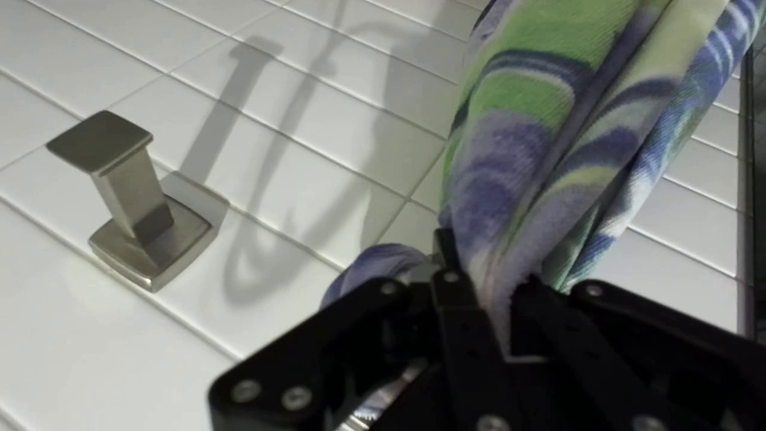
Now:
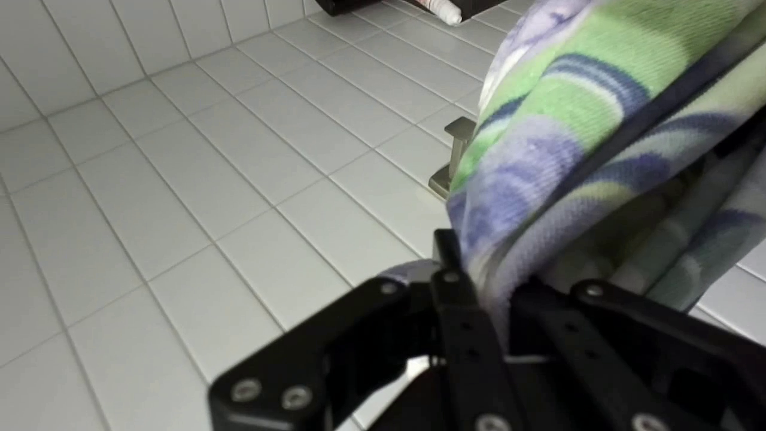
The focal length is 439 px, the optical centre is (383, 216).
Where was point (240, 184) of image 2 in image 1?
out of view
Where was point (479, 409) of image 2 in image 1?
on the gripper
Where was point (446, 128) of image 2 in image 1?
[49, 140]
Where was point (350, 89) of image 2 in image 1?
out of view
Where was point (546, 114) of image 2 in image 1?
moved
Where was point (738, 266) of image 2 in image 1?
hidden
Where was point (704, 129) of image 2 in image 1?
moved
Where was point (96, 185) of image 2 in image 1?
out of view
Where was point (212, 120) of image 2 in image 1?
out of view
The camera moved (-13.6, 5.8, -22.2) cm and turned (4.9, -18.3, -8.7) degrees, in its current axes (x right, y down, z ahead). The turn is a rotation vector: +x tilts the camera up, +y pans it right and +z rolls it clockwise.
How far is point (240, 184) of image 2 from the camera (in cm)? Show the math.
Match in image 1: out of view, so can't triangulate
Depth ≈ 52.3 cm
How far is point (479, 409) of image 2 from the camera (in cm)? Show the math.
Match in image 1: it moves with the camera, so can't triangulate
Depth ≈ 7.2 cm
